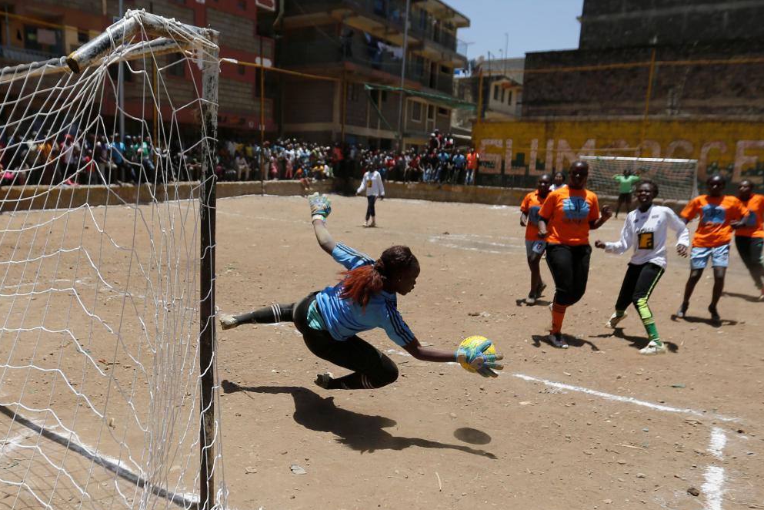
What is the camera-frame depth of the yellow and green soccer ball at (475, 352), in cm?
342.0
